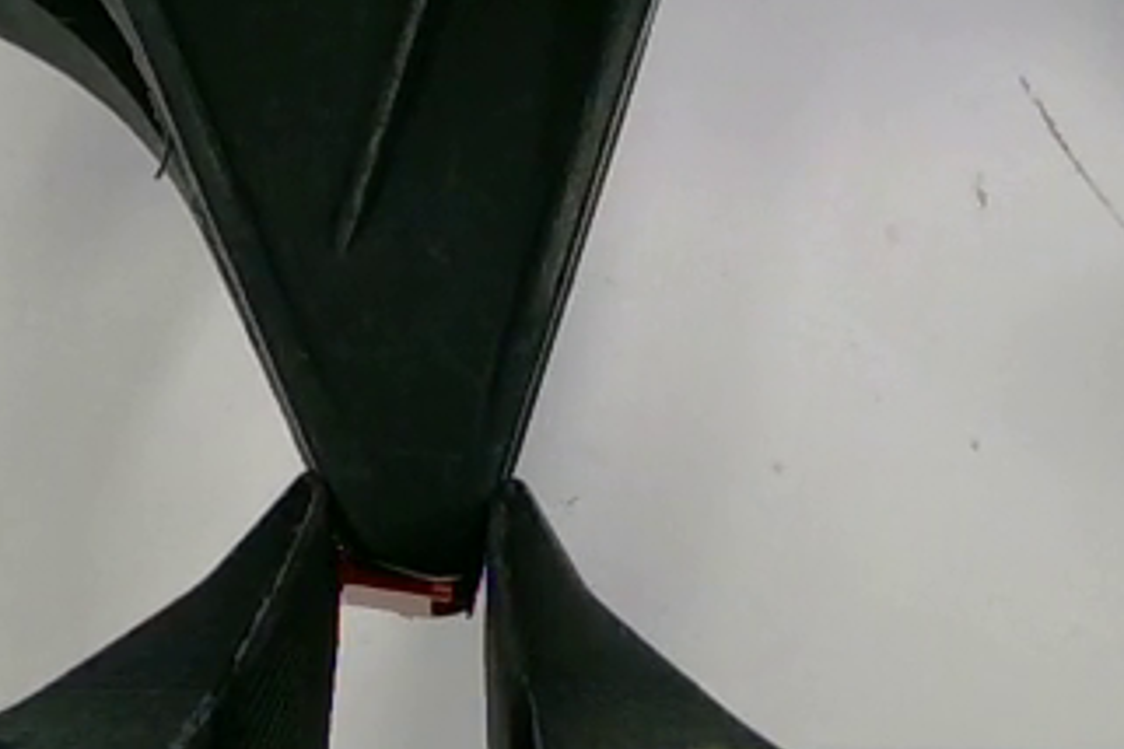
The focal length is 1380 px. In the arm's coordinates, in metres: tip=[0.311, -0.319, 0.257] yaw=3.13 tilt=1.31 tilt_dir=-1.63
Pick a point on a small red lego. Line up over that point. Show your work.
Small red lego: at (407, 589)
Going straight down, the gripper lands at: (410, 503)
Offset right in the picture ≈ -0.005 m
Offset up in the picture ≈ -0.018 m
Picture right, in the arm's axes = (cos(yaw), sin(yaw)) = (cos(3.13), sin(3.13)) = (-1.000, 0.012)
Picture up, in the arm's axes = (-sin(yaw), cos(yaw)) = (-0.012, -1.000)
Move = offset right × picture right + offset up × picture up = -0.005 × (-1.000, 0.012) + (-0.018) × (-0.012, -1.000) = (0.005, 0.018) m
Goal = tip + move = (0.311, -0.319) + (0.005, 0.018) = (0.316, -0.301) m
Length of the move = √(0.005² + 0.018²) = 0.019 m
Lined up before the move (within 0.02 m)? 0.019 < 0.02, so yes
